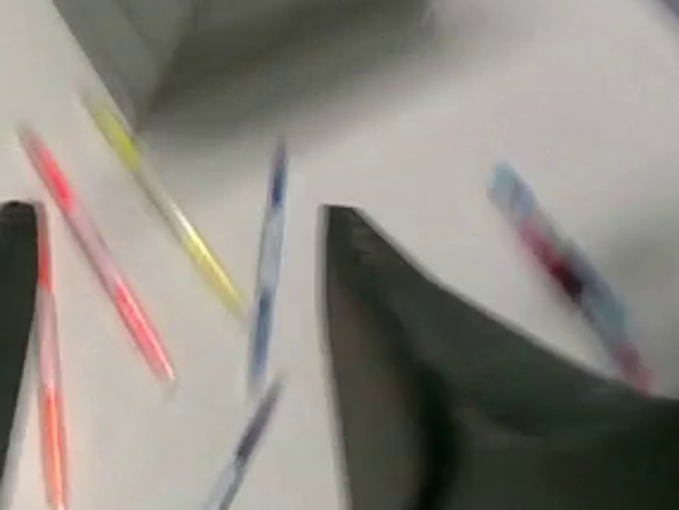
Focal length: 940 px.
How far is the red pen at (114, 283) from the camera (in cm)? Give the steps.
Actual size ≈ 15.2 cm
Edge pixels: (25, 127), (172, 383)
Size in the image = √((172 − 25)² + (383 − 127)²) = 295 px
Depth = focal length × actual size / size in the image = 940 × 15.2 / 295 = 48.4 cm
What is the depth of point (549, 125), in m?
0.63
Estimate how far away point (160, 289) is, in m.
0.47
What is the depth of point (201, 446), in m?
0.43
